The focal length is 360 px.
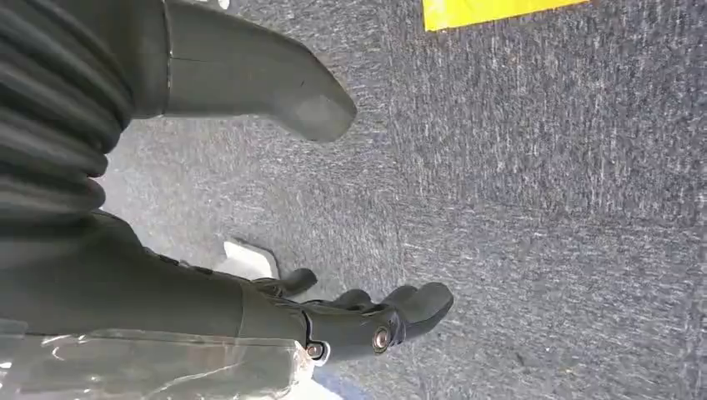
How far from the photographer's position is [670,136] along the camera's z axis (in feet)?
1.50

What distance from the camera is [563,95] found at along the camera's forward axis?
513 mm

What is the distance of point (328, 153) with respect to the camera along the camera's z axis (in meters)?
0.84

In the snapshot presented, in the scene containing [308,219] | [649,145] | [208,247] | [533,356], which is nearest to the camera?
[649,145]

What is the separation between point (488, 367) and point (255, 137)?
0.80 meters

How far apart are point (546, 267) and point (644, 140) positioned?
0.25 meters

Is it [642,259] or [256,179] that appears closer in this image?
[642,259]

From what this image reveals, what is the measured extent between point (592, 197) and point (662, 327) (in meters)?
0.23

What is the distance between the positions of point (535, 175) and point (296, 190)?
23.11 inches

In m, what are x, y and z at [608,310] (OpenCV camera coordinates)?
(0.417, 0.177, 0.586)

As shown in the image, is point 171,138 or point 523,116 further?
point 171,138

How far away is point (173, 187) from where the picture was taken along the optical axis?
4.644 ft

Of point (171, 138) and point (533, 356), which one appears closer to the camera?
point (533, 356)

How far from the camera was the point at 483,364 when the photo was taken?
79.5 cm

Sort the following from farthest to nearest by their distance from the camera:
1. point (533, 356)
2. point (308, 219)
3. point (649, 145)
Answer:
point (308, 219)
point (533, 356)
point (649, 145)

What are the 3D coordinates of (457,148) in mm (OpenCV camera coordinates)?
(183, -96, 641)

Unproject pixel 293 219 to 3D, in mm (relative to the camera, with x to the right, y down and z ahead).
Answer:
(-169, 48, 1015)

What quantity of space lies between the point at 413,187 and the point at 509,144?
0.21 meters

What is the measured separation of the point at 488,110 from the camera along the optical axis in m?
0.58

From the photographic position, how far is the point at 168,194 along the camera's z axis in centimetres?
146.7

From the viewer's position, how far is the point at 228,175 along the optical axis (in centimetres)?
113.1

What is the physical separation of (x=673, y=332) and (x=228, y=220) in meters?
1.16

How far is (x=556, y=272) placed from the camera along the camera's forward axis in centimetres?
61.6
